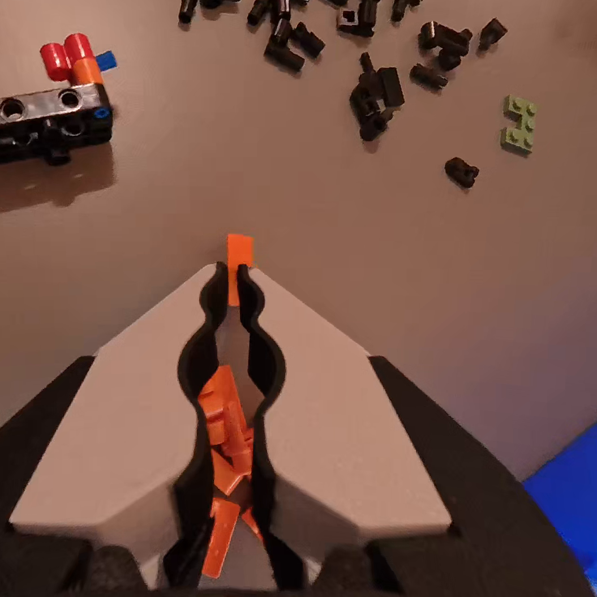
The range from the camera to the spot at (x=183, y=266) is 15.9 cm.
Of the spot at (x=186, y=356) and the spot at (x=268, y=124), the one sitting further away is the spot at (x=268, y=124).
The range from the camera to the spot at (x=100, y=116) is 13.5 cm.
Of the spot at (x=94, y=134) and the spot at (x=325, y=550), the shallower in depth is the spot at (x=325, y=550).
